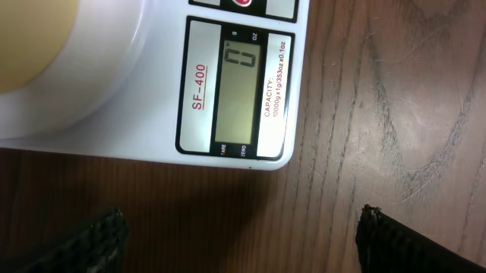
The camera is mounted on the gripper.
Q: Longest side of the display at (240, 65) — how long, in cm? Tell me briefly.
A: It's 5.2 centimetres long.
Q: I'm about to grab the display at (240, 65). How wide is it, in cm? Tell me briefly.
A: My estimate is 1.9 centimetres.
Q: The white scale is how far from the camera, in cm? Tell me briefly.
A: Approximately 12.4 centimetres.
Q: please estimate depth for the display at (240, 65)
Use cm. Tell me briefly.
A: About 12.7 centimetres.
